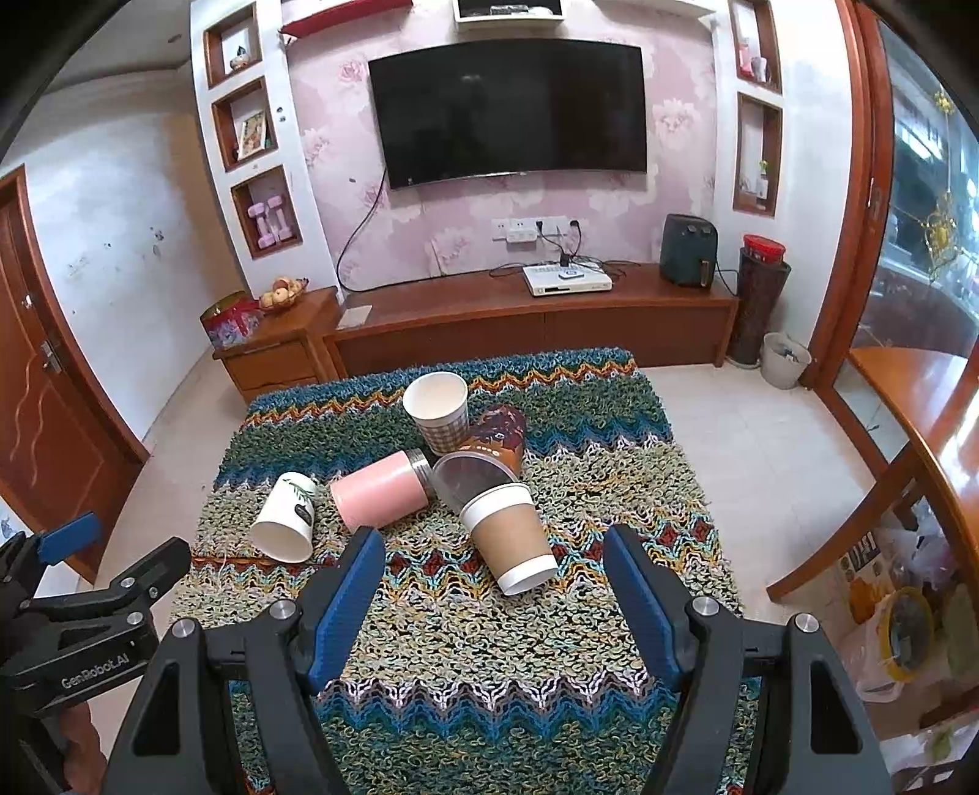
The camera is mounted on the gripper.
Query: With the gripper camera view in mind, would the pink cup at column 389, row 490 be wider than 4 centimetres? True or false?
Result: True.
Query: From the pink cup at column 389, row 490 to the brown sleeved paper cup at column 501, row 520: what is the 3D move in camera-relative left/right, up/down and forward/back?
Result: Right 10.9 centimetres, down 1.6 centimetres, back 4.9 centimetres.
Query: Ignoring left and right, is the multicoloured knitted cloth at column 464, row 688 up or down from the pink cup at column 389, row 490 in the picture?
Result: Down.
